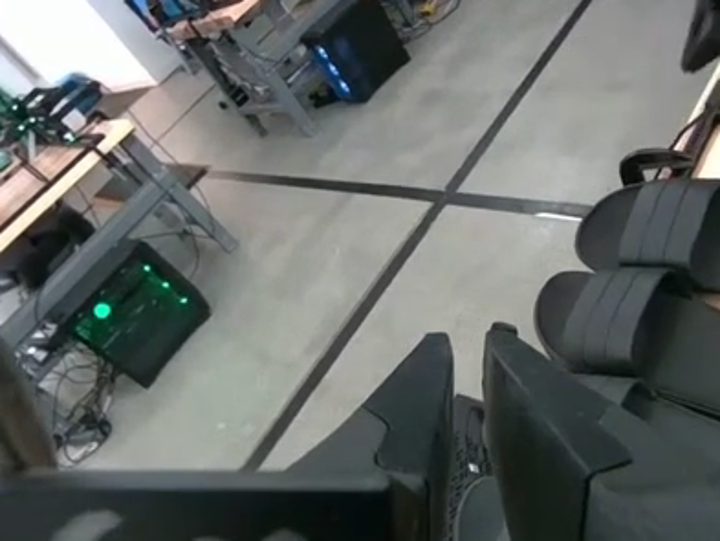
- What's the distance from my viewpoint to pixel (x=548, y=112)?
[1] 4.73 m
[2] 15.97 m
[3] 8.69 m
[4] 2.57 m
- [4] 2.57 m
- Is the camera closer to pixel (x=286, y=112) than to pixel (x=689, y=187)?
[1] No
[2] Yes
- [1] No
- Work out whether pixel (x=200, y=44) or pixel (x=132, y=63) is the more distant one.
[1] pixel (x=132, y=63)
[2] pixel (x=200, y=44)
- [1] pixel (x=132, y=63)
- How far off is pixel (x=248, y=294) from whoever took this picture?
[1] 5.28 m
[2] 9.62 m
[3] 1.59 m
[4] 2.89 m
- [4] 2.89 m
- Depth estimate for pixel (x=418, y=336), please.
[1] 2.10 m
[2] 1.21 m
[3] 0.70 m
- [1] 2.10 m
